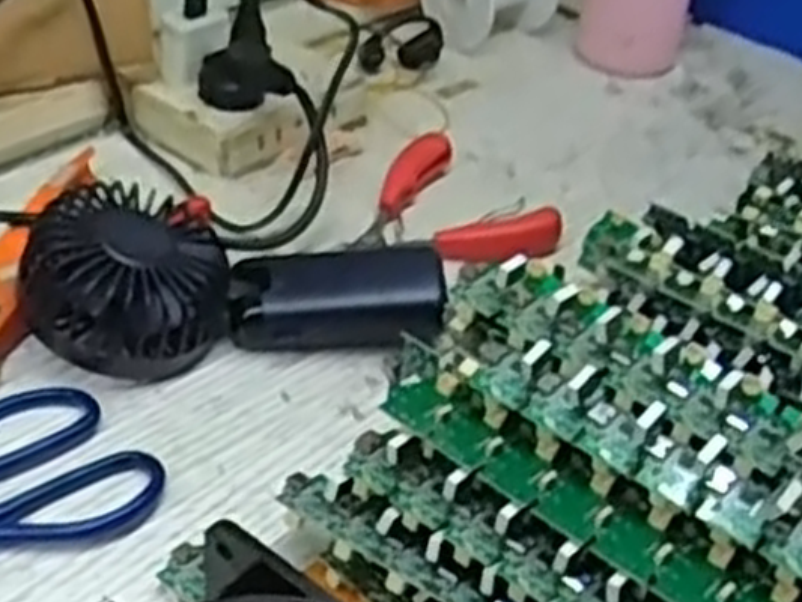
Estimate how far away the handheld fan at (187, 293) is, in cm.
52.5
